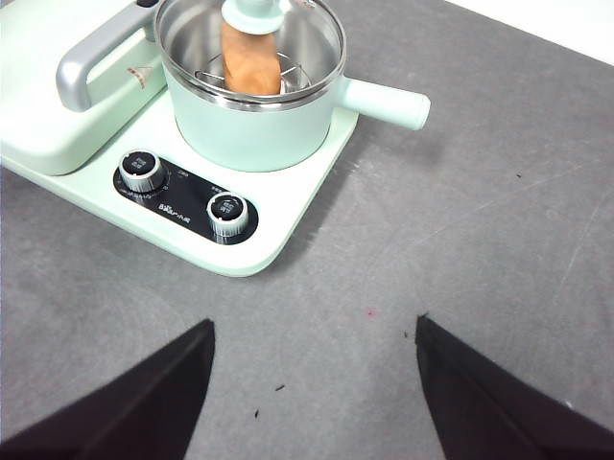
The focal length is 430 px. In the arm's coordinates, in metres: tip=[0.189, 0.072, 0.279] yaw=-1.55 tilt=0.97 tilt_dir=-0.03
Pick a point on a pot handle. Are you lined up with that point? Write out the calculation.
Pot handle: pixel (401, 107)
Spot straight below the gripper: (289, 454)
Offset right in the image ≈ 0.084 m
Offset up in the image ≈ 0.258 m
Image right, in the arm's axes = (cos(yaw), sin(yaw)) = (cos(-1.55), sin(-1.55)) = (0.021, -1.000)
Image up, in the arm's axes = (-sin(yaw), cos(yaw)) = (1.000, 0.021)
Move = offset right × image right + offset up × image up = 0.084 × (0.021, -1.000) + 0.258 × (1.000, 0.021) = (0.260, -0.079) m
Goal = tip + move = (0.189, 0.072) + (0.260, -0.079) = (0.449, -0.007) m
Length of the move = √(0.260² + (-0.079)²) = 0.272 m
Lined up (within 0.02 m)? 0.272 ≥ 0.02, so no
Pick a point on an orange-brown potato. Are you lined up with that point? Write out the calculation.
Orange-brown potato: pixel (252, 71)
Spot straight below the gripper: (289, 454)
Offset right in the image ≈ -0.045 m
Offset up in the image ≈ 0.269 m
Image right, in the arm's axes = (cos(yaw), sin(yaw)) = (cos(-1.55), sin(-1.55)) = (0.021, -1.000)
Image up, in the arm's axes = (-sin(yaw), cos(yaw)) = (1.000, 0.021)
Move = offset right × image right + offset up × image up = -0.045 × (0.021, -1.000) + 0.269 × (1.000, 0.021) = (0.268, 0.051) m
Goal = tip + move = (0.189, 0.072) + (0.268, 0.051) = (0.457, 0.123) m
Length of the move = √(0.268² + 0.051²) = 0.273 m
Lined up (within 0.02 m)? 0.273 ≥ 0.02, so no
